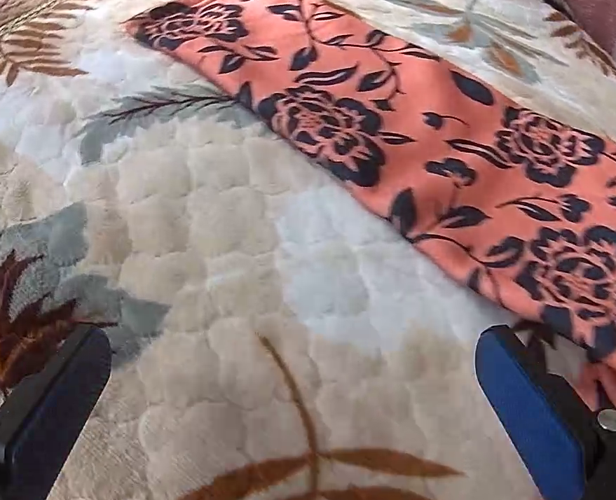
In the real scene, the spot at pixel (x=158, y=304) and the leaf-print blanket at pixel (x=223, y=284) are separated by 2.6 cm, point to point.
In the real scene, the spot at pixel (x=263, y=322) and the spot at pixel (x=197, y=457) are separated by 5.5 cm, point to point.
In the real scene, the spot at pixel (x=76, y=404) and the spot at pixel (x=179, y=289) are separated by 7.4 cm, point to point.
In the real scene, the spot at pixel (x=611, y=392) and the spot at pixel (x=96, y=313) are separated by 20.4 cm, point to point.
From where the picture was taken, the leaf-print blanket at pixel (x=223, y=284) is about 16.2 cm away.
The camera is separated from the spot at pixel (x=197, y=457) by 12.3 cm.
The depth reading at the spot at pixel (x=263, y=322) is 15.6 cm.
